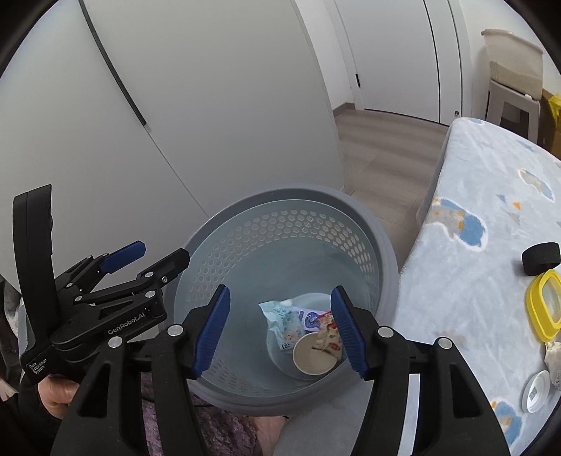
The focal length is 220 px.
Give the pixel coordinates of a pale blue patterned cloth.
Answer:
(484,246)

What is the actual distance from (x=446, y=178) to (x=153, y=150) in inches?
19.61

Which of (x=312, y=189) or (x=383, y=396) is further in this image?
(x=312, y=189)

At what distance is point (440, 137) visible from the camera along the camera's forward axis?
94.6 centimetres

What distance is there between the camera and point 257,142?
1.657 feet

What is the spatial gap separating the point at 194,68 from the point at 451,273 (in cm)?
52.8

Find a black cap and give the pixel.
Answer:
[542, 258]

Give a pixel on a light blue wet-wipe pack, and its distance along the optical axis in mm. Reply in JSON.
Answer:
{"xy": [282, 319], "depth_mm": 377}

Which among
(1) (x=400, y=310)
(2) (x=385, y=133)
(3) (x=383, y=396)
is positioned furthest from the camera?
(2) (x=385, y=133)

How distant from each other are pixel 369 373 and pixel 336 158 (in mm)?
782

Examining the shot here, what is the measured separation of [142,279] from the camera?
12.7 centimetres

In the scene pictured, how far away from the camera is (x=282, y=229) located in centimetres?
32.6

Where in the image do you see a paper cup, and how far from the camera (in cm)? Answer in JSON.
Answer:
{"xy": [314, 354], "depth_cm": 29.8}

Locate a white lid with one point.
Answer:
(536, 391)

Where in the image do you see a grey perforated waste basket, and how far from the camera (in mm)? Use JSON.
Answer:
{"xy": [281, 196], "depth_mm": 286}

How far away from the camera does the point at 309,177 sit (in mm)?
692

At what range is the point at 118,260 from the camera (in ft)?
0.566

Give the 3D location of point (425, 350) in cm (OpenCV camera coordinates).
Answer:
(6.0, 4.8, 6.5)

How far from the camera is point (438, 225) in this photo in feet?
0.600

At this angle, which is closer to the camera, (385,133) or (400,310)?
(400,310)

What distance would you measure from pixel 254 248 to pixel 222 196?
0.226 meters

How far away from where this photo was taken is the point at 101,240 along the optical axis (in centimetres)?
33.8

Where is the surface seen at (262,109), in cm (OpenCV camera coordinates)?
(-4.5, -31.0, 46.9)
